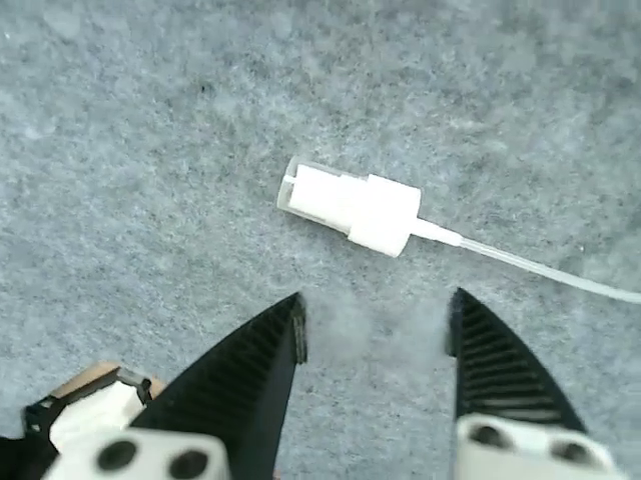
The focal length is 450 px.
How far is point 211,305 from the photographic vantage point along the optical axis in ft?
0.61

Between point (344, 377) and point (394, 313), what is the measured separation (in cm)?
4.4

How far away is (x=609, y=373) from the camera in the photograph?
0.601ft

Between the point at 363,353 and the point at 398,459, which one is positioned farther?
the point at 398,459

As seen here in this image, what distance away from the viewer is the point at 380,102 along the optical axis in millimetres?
135

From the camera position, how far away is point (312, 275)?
172mm

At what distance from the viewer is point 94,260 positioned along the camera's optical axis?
0.592 ft

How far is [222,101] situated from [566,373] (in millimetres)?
169

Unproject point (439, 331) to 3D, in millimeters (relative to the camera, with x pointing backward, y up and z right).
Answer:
(-181, -36, 47)

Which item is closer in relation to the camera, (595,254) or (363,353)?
(595,254)

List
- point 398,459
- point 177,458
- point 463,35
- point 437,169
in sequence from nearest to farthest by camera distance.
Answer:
point 177,458
point 463,35
point 437,169
point 398,459

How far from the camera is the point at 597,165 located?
0.14 m

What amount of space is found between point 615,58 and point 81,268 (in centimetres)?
19.7

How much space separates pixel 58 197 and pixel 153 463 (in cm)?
12.8

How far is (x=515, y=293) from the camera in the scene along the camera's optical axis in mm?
167

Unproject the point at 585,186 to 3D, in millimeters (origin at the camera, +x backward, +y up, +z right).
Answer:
(-142, 17, 83)

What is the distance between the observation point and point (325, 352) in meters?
0.19

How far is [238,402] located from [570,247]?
122 millimetres

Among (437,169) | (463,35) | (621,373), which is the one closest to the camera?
(463,35)

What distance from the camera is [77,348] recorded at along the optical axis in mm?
210

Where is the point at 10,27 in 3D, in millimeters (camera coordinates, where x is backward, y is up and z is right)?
(-134, 64, -93)

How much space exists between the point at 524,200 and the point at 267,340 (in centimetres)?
9.4

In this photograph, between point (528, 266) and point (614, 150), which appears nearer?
point (614, 150)
